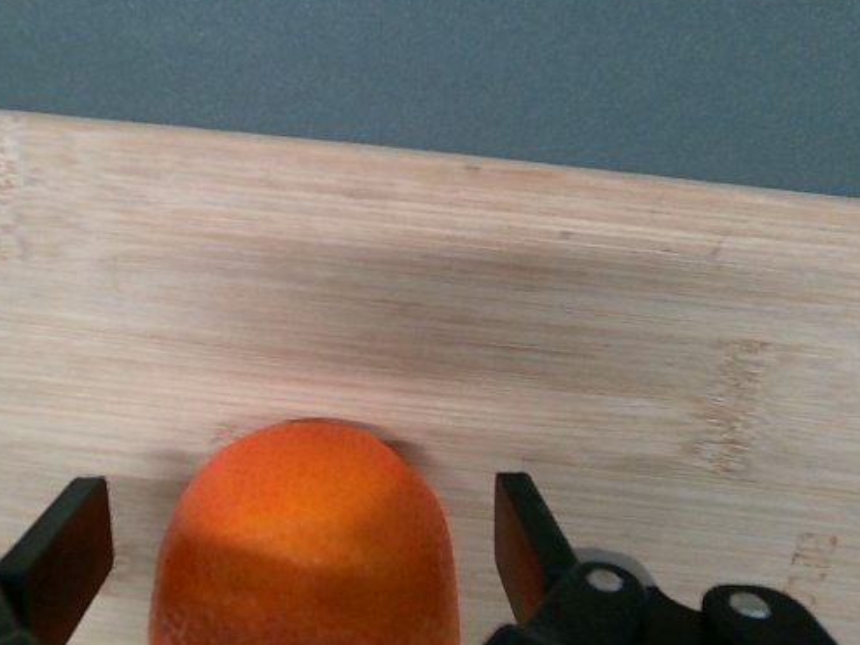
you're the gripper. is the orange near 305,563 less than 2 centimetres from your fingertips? No
